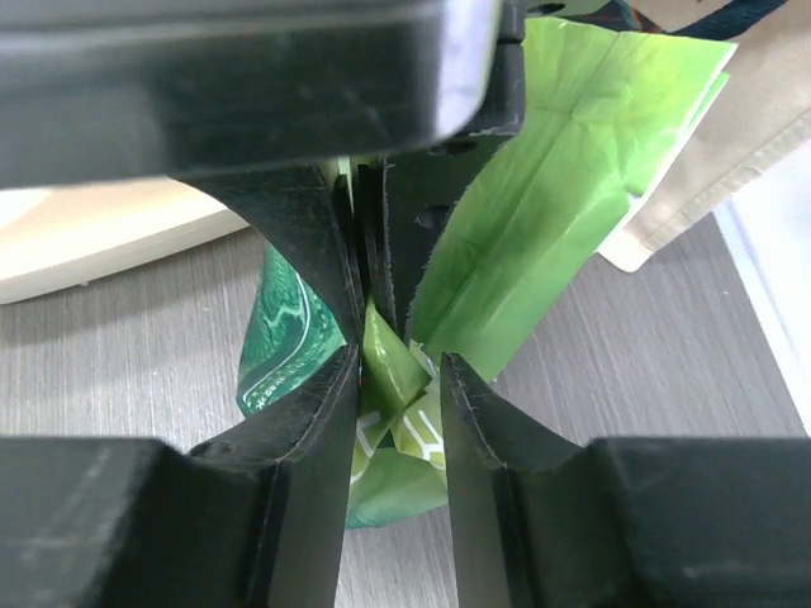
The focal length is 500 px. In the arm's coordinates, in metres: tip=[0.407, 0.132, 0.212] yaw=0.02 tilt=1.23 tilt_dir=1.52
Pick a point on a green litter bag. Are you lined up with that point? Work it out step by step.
Green litter bag: at (615, 100)
Spot straight below the gripper: (398, 363)
Gap right in the image ≈ 0.060 m
Gap up in the image ≈ 0.075 m
Image right, in the arm's axes = (cos(yaw), sin(yaw)) = (cos(0.02), sin(0.02)) = (1.000, 0.020)
Image up, in the arm's axes = (-sin(yaw), cos(yaw)) = (-0.020, 1.000)
Move = gap right × image right + gap up × image up = 0.060 × (1.000, 0.020) + 0.075 × (-0.020, 1.000) = (0.058, 0.076) m
New position = tip + move = (0.407, 0.132) + (0.058, 0.076) = (0.465, 0.208) m
Distance to move = √(0.058² + 0.076²) = 0.096 m
Lined up (within 0.02 m)? 0.096 ≥ 0.02, so no
